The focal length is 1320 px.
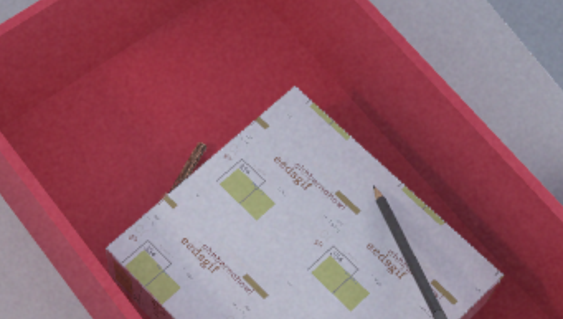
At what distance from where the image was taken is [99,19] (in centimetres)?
93.1

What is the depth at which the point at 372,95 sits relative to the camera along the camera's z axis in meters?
0.953

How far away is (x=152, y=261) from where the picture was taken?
865 millimetres

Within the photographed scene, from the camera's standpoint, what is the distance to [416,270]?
0.851m

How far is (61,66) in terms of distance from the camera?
3.112ft

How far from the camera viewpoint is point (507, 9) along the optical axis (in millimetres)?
1849

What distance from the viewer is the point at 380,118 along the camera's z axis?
0.964m
